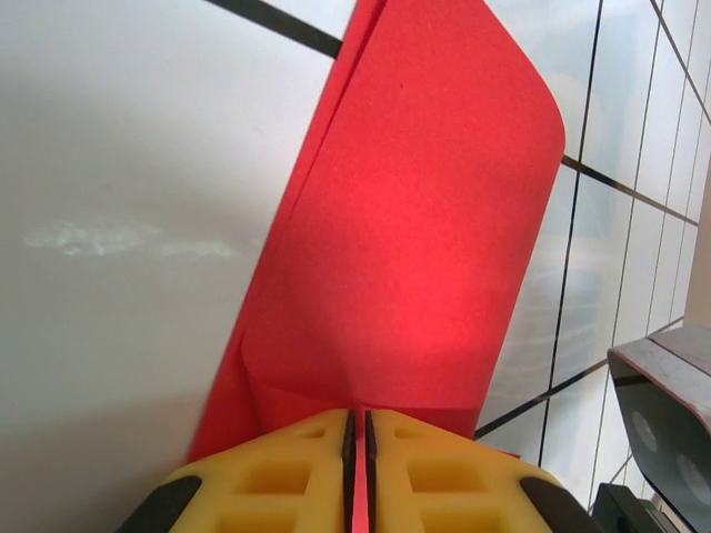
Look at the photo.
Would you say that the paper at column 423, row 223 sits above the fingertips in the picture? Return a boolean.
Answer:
True.
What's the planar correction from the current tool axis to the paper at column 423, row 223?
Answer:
Just 1.6 centimeters to the right and 3.4 centimeters up.
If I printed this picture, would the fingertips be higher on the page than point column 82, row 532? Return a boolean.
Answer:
True.
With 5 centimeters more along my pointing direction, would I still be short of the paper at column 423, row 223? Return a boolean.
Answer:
false
